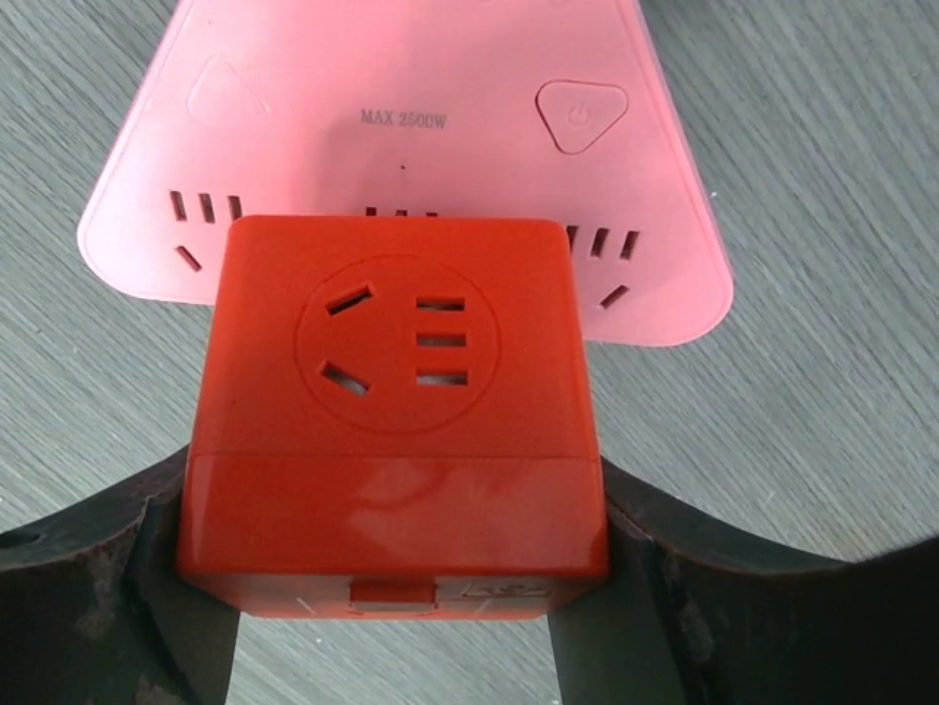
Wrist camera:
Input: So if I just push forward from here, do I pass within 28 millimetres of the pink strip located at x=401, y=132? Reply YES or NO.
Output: NO
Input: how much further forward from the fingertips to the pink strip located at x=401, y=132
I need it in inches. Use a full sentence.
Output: Along where the gripper points, the separation between its tips and the pink strip located at x=401, y=132 is 1.0 inches.
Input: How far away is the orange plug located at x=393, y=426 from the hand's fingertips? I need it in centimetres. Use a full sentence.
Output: Measured from the fingertips, the orange plug located at x=393, y=426 is 5.6 centimetres away.
